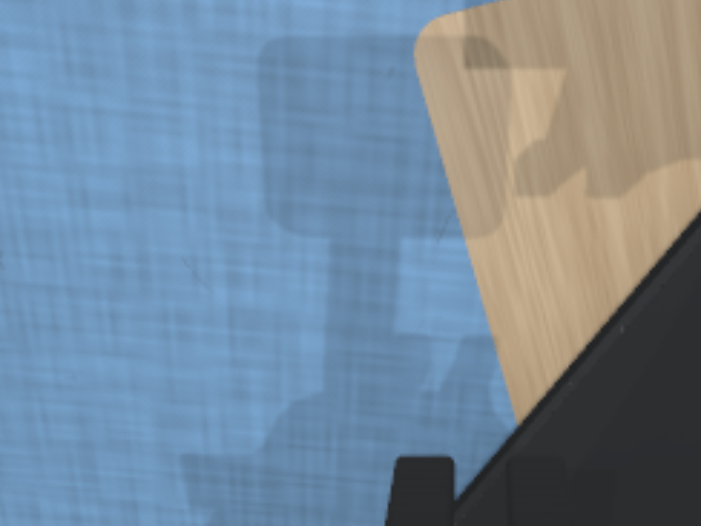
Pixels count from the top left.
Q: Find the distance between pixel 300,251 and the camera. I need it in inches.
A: The camera is 7.8 in from pixel 300,251.
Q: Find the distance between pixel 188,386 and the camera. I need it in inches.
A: The camera is 8.8 in from pixel 188,386.
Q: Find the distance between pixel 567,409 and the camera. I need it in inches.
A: The camera is 7.7 in from pixel 567,409.
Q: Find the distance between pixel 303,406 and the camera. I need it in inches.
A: The camera is 8.7 in from pixel 303,406.
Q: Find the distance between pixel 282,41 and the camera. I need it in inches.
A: The camera is 6.9 in from pixel 282,41.
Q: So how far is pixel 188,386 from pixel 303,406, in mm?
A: Just about 32 mm.
